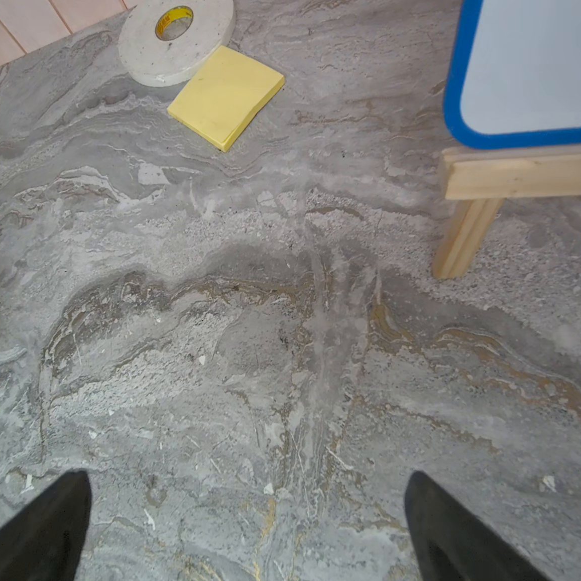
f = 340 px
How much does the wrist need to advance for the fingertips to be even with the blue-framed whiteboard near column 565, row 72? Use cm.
8 cm
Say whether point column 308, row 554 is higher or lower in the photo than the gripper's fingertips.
lower
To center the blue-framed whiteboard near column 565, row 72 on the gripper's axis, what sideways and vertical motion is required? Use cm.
right: 11 cm, then up: 10 cm
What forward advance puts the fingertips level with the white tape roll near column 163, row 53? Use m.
0.34 m
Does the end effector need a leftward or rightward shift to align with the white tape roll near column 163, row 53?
left
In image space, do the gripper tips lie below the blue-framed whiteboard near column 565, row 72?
yes
